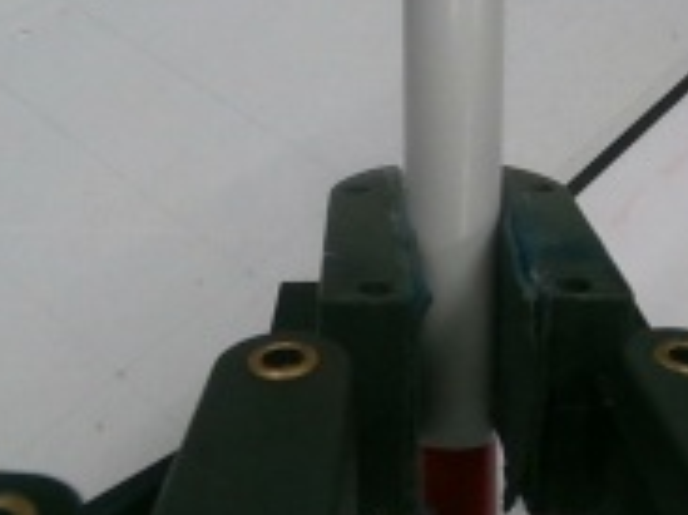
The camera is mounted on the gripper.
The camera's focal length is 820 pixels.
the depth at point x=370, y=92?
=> It's about 188 mm away.
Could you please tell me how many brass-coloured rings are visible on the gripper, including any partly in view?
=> There are three brass-coloured rings visible.
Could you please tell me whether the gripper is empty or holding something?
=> Holding something
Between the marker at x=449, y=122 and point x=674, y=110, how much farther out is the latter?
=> Close to 85 mm.
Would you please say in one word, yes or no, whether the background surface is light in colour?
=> Yes
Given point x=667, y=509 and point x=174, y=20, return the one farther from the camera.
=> The farther one is point x=174, y=20.
